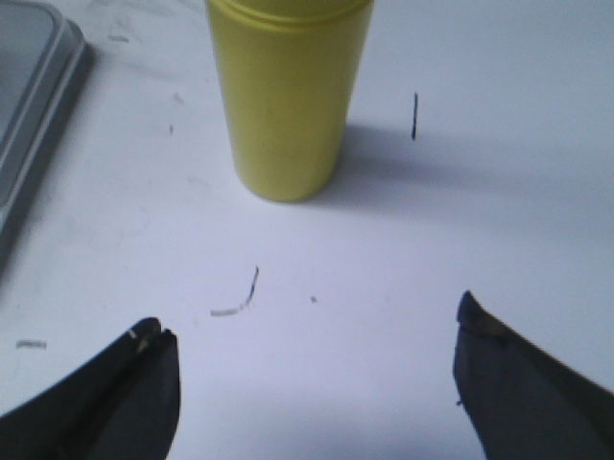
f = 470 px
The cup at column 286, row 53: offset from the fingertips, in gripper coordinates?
left by 1.0 cm / up by 6.7 cm / forward by 7.7 cm
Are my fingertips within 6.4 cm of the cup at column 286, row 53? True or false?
false
